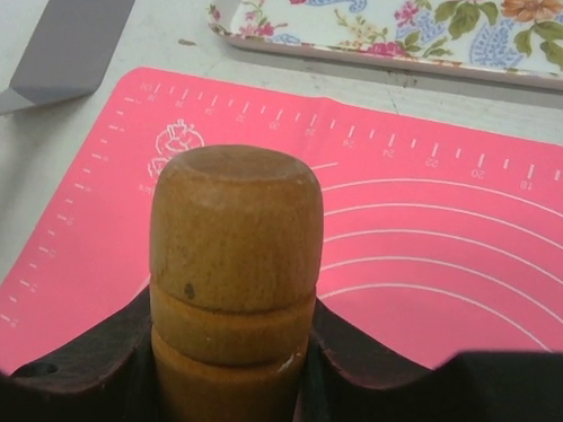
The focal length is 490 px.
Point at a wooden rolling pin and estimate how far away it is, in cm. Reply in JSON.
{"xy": [237, 200], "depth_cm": 6.6}
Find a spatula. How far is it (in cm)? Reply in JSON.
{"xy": [61, 69], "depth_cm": 30.7}
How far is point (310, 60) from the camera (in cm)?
25.4
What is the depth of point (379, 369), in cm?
7.3
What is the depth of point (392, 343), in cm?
18.9
